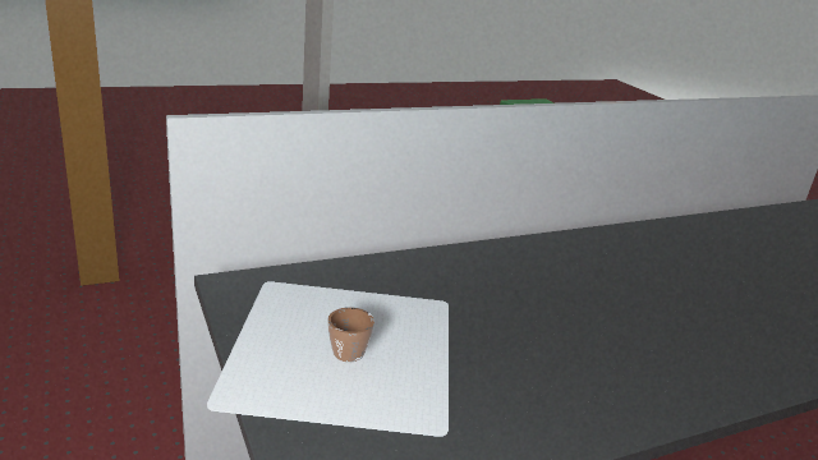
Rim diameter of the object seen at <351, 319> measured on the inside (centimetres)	6.4
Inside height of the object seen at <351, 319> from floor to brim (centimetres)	6.0
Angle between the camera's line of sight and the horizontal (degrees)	26
